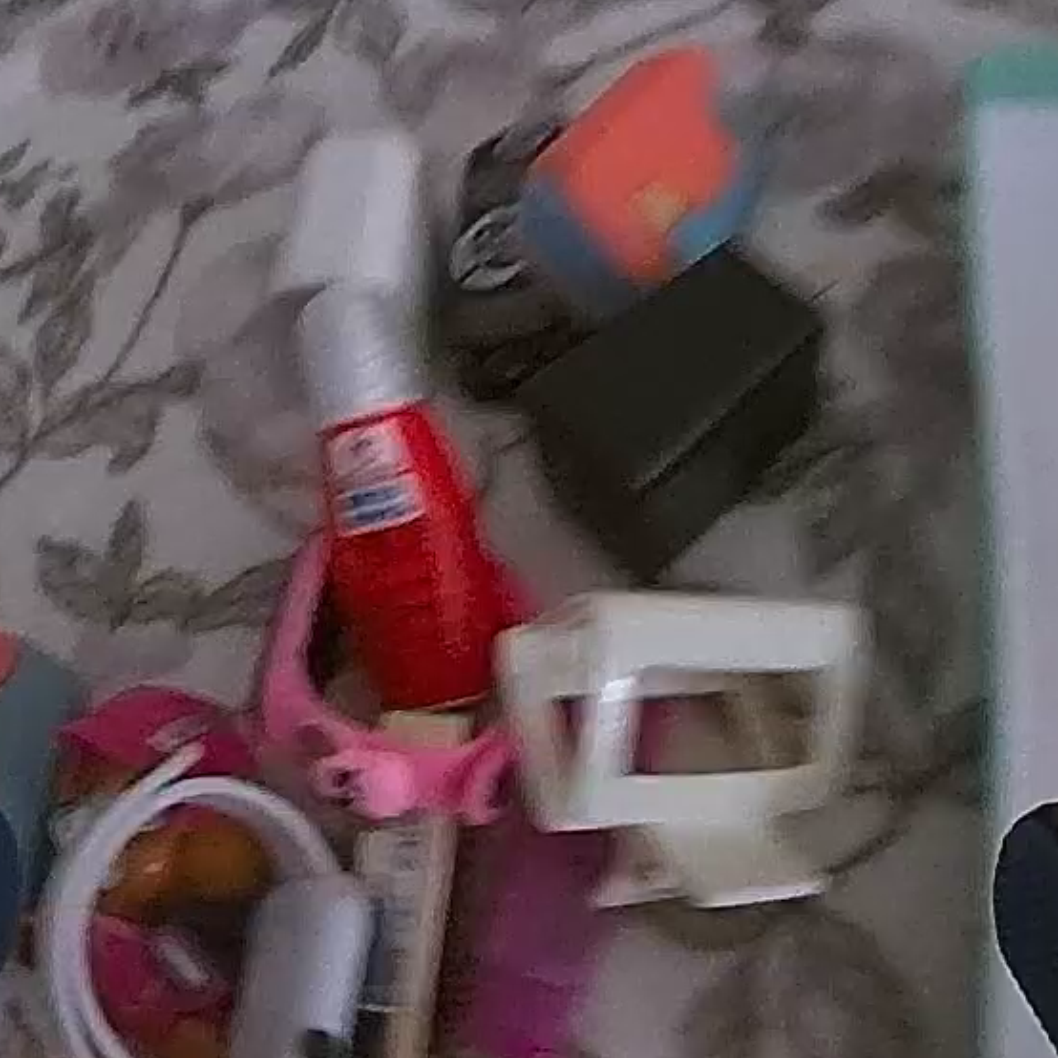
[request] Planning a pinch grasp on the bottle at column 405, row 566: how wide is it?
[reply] ~0.025 m
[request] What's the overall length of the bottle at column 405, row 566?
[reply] ~0.072 m
